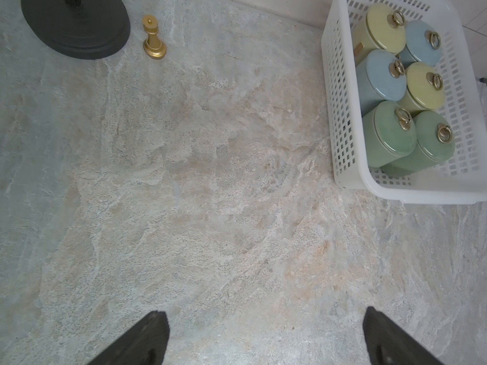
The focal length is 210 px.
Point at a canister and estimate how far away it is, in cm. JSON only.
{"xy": [389, 128], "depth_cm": 30.0}
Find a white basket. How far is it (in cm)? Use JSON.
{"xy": [459, 182], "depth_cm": 37.7}
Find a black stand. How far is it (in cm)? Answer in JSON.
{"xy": [82, 26], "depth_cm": 26.4}
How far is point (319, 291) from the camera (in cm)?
31.8
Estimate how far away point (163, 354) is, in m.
0.091
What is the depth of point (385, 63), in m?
0.319
